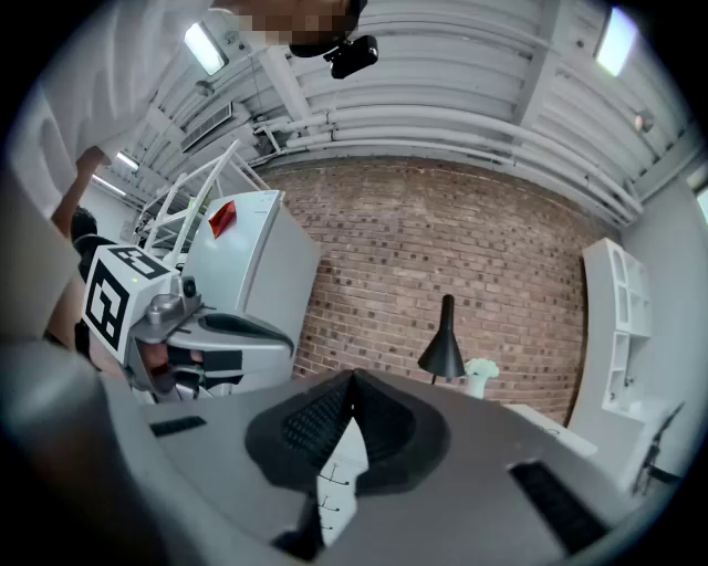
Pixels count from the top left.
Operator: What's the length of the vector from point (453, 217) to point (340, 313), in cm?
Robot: 103.7
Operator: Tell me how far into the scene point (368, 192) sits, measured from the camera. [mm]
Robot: 1243
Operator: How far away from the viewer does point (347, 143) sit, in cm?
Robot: 120.5
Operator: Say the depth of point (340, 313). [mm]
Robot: 1047
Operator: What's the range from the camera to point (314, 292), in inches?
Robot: 44.1
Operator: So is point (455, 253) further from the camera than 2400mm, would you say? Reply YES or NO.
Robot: NO.
